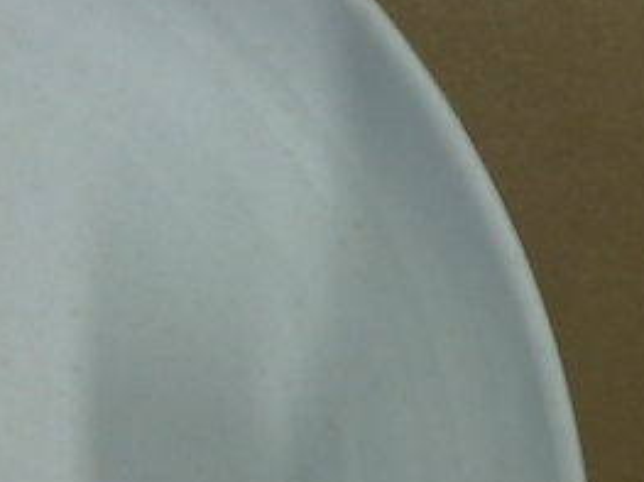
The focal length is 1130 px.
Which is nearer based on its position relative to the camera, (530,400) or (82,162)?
(530,400)

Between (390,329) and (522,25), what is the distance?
4.7cm

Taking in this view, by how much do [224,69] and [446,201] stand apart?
36 mm

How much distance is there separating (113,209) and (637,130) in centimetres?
7.4

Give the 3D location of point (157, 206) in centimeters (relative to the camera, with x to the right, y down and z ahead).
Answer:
(-2.2, -0.5, 16.2)

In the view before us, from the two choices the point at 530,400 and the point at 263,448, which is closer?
the point at 530,400

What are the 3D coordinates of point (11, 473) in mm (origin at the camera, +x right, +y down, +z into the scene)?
(-43, 33, 170)

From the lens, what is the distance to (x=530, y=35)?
0.514ft

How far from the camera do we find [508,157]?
15.8 cm

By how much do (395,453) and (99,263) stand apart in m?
0.050

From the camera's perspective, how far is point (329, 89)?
0.144 meters

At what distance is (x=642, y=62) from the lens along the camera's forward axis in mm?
154

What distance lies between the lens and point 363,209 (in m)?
0.148

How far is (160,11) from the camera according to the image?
0.153 metres

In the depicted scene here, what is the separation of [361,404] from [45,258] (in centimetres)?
5.0

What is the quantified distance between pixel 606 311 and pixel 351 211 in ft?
0.129

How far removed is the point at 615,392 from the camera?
0.515 feet

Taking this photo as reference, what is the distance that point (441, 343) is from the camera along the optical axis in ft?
0.478

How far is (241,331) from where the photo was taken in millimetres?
161

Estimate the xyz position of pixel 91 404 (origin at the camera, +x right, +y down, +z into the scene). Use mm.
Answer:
(-32, 23, 167)
